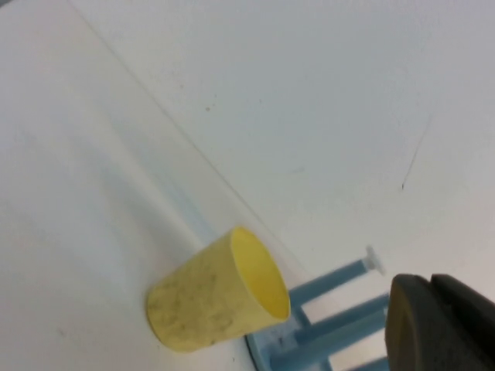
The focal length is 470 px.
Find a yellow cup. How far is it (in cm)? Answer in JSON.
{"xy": [227, 294], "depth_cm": 29.2}
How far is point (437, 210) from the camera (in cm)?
66.2
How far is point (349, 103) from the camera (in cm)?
56.4
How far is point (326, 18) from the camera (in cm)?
51.0
